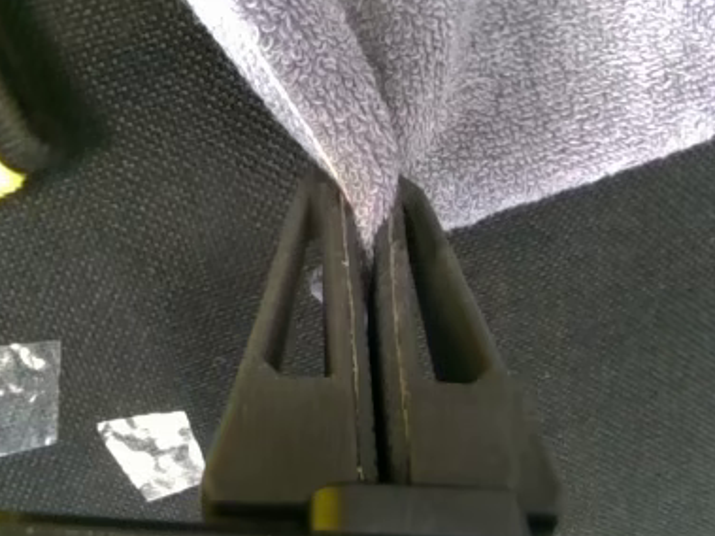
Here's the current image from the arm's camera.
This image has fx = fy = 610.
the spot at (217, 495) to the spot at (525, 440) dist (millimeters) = 42
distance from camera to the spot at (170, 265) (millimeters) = 119
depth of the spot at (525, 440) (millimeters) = 86
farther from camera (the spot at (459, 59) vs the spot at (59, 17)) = spot at (459, 59)
